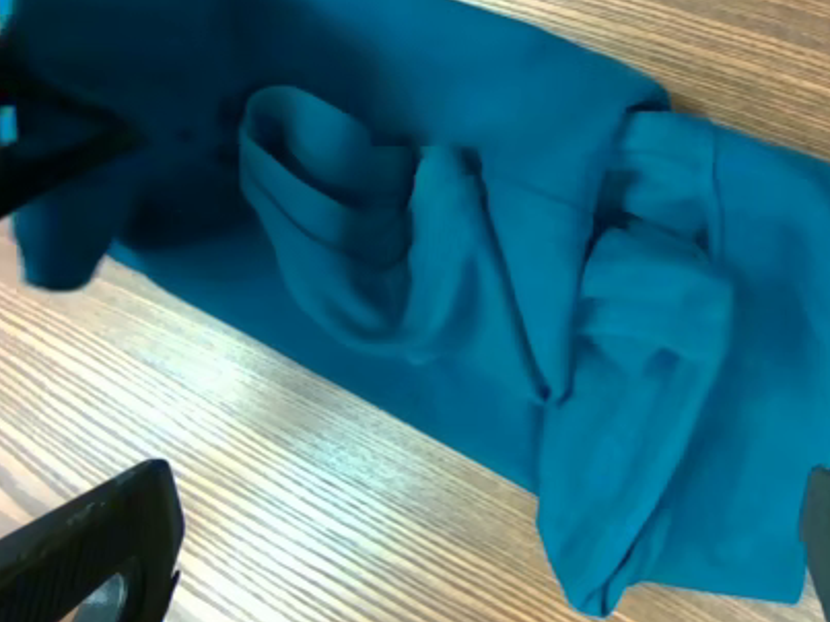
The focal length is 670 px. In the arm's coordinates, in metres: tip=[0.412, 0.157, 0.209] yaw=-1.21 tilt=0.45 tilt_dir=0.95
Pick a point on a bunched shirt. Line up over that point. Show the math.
Bunched shirt: pixel (470, 233)
Spot straight below the gripper: (623, 314)
Offset right in the picture ≈ -0.061 m
Offset up in the picture ≈ 0.031 m
Picture right, in the arm's axes = (cos(yaw), sin(yaw)) = (cos(-1.21), sin(-1.21)) = (0.353, -0.936)
Picture up, in the arm's axes = (-sin(yaw), cos(yaw)) = (0.936, 0.353)
Move = offset right × picture right + offset up × picture up = -0.061 × (0.353, -0.936) + 0.031 × (0.936, 0.353) = (0.007, 0.068) m
New position = tip + move = (0.412, 0.157) + (0.007, 0.068) = (0.419, 0.225) m
Distance to move = √(0.007² + 0.068²) = 0.068 m
Lined up before moving (within 0.02 m)? 0.068 ≥ 0.02, so no
